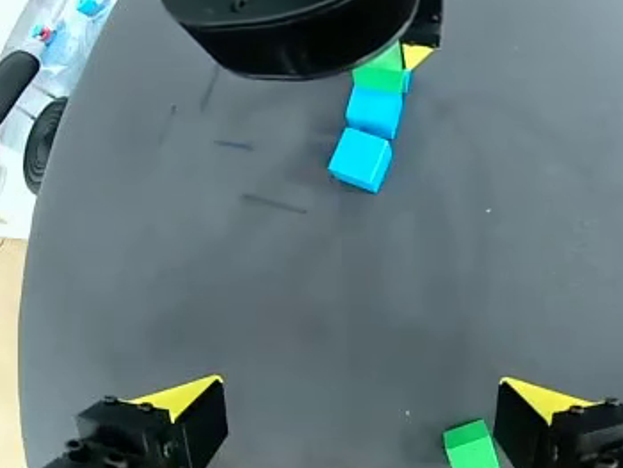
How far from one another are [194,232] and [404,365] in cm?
18.9

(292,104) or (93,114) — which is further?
(93,114)

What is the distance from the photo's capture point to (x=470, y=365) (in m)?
0.23

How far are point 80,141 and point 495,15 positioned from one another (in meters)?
0.42

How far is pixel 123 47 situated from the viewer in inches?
13.60

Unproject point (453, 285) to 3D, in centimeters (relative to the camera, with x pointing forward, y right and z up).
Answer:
(23.5, 9.4, -3.4)

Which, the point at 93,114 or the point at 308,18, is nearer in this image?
the point at 308,18

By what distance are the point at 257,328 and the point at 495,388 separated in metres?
0.18

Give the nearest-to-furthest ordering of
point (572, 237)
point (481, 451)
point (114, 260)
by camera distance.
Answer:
point (481, 451) → point (572, 237) → point (114, 260)

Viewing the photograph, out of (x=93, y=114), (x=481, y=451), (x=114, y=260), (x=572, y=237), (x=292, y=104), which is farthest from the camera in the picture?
(x=93, y=114)

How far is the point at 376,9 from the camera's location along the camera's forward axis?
74 mm

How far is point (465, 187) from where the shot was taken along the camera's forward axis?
0.24 m

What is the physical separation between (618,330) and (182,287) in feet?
1.11

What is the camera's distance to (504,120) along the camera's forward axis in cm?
23.4

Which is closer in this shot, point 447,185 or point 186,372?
point 447,185

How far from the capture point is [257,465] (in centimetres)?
26.2

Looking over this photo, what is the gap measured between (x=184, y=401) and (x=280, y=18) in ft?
0.32

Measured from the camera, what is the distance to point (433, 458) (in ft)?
0.74

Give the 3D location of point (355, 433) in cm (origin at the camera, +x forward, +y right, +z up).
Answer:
(24.3, 2.8, -14.4)

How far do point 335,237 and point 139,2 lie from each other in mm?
370

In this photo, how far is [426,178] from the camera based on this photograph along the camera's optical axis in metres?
0.25

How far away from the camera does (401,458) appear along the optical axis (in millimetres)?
232

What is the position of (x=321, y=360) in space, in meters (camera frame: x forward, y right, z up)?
(0.255, 0.006, -0.089)
